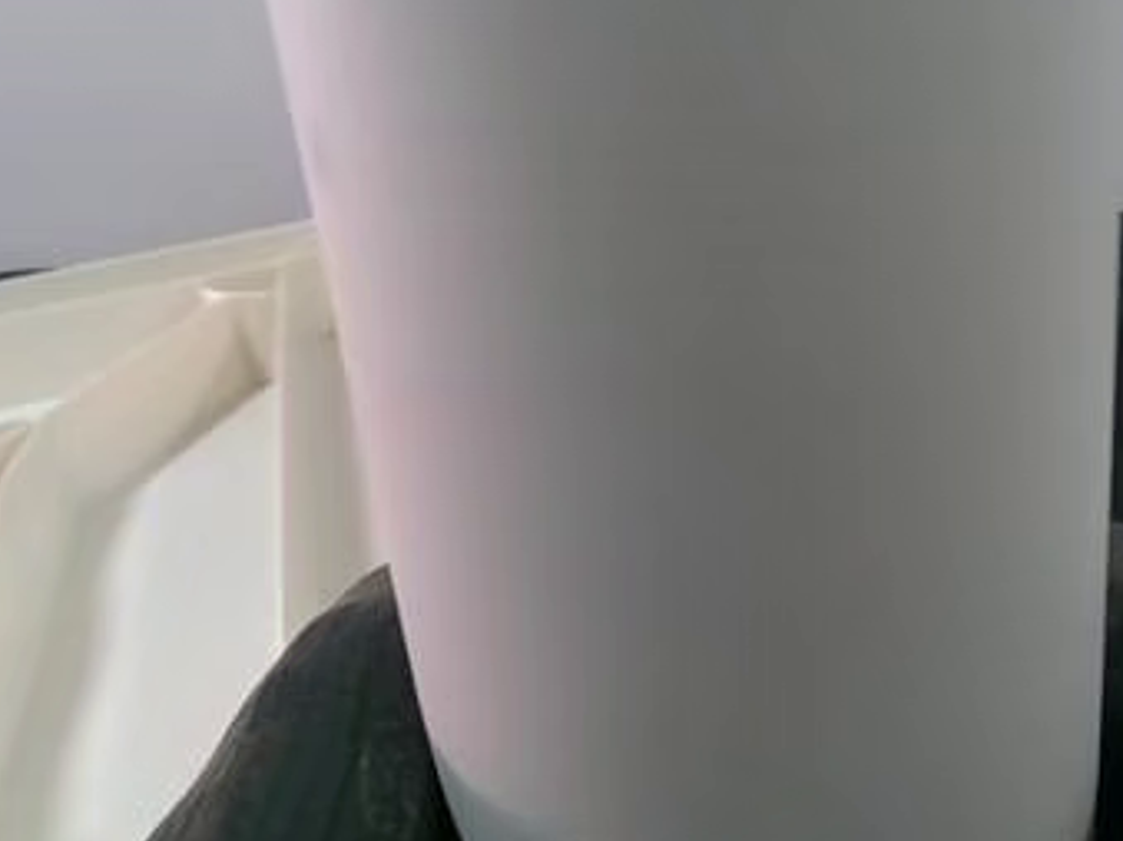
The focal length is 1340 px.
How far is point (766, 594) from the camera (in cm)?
5.7
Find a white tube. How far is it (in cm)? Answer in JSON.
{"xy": [690, 4], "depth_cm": 5.2}
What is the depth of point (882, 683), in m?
0.058
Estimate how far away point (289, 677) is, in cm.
7.0
